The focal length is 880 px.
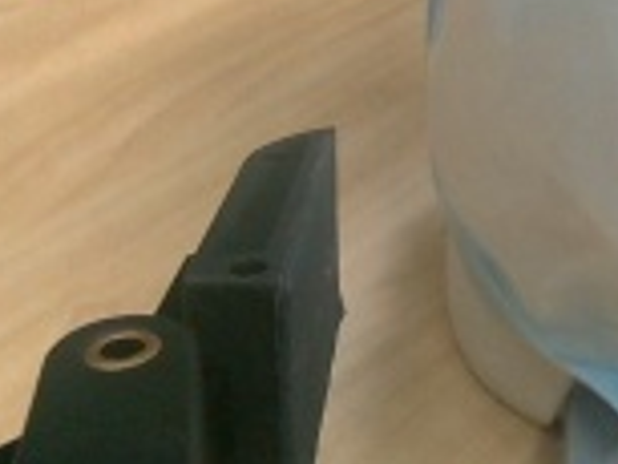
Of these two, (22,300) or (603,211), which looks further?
(22,300)

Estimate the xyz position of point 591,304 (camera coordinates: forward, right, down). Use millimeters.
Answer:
(206, 68, 18)

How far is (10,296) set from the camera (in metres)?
0.32

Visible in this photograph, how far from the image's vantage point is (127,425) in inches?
2.56

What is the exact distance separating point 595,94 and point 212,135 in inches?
9.48

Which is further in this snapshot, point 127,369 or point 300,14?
point 300,14

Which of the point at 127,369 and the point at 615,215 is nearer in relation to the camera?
the point at 127,369

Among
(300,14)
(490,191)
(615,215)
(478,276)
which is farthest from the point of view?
(300,14)

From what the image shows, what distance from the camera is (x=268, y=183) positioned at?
0.10 meters

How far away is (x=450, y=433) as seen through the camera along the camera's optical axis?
0.29 metres

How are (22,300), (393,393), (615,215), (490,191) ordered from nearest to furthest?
(615,215) → (490,191) → (393,393) → (22,300)

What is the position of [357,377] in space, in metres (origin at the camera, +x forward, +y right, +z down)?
(0.303, 0.017, 0.049)

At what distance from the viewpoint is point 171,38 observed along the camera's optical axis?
40.8 centimetres

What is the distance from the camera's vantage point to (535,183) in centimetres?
18.0

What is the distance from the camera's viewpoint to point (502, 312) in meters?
0.24

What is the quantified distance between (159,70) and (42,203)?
0.277ft

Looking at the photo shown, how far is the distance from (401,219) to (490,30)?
0.617 feet

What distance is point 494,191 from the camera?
200mm

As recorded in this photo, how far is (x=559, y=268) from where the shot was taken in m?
0.20

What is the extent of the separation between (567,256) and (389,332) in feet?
0.41

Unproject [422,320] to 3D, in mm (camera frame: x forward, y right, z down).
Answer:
(317, 42, 32)

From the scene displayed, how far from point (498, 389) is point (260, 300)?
0.23 metres

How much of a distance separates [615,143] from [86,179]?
0.811 feet
